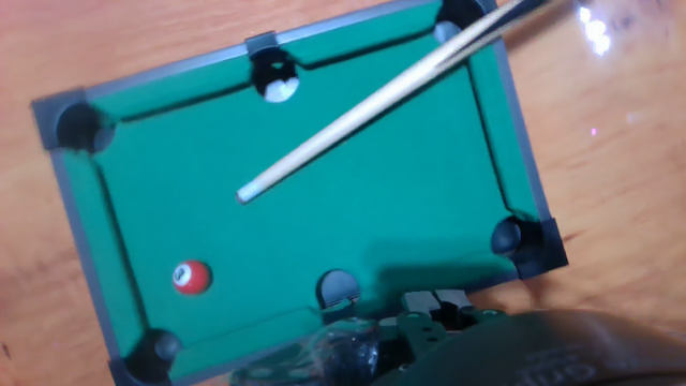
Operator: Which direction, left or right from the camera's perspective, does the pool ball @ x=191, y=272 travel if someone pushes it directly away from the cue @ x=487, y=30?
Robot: Left.
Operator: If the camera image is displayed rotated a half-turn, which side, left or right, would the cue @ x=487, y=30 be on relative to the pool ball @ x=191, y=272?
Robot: Left.
